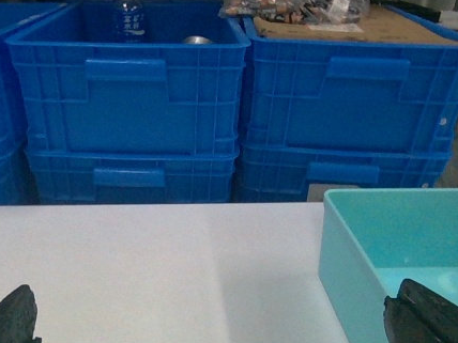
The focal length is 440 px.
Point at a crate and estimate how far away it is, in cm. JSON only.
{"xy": [161, 96], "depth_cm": 57.7}
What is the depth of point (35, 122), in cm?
60.3
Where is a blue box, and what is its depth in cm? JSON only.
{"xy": [320, 94], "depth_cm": 60.9}
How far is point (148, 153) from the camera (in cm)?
62.4
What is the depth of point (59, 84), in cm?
57.2
